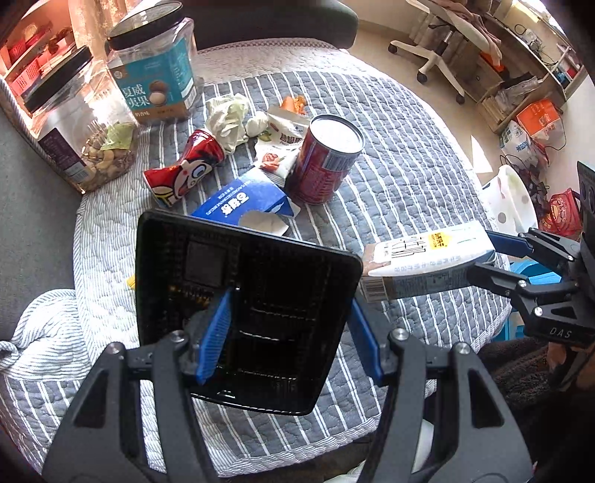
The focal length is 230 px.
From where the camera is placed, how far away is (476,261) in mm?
125

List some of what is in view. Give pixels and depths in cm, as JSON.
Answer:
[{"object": "crushed red cup", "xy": [185, 171], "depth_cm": 19.2}, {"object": "bin", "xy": [237, 316], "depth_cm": 12.6}, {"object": "torn blue box", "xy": [245, 204], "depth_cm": 21.2}, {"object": "red can", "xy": [324, 160], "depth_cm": 18.4}]

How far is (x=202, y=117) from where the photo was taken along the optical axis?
265 mm

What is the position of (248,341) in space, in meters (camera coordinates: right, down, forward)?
(-0.024, 0.068, 0.131)

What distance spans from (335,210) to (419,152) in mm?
194

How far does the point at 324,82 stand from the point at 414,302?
348mm

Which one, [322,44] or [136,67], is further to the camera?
[322,44]

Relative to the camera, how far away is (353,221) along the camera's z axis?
24.9cm

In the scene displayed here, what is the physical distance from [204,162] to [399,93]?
1.281ft

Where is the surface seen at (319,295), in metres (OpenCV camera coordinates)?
(0.018, 0.034, 0.124)

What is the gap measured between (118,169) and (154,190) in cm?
9.9

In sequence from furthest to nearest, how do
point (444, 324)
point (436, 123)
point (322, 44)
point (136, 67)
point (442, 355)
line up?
point (322, 44), point (436, 123), point (444, 324), point (136, 67), point (442, 355)

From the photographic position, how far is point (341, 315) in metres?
0.106

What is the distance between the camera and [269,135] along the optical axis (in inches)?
10.28

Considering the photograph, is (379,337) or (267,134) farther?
(267,134)

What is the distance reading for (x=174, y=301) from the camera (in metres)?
0.127

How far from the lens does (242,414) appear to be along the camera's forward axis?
0.549 ft

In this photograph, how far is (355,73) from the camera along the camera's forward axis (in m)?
0.343
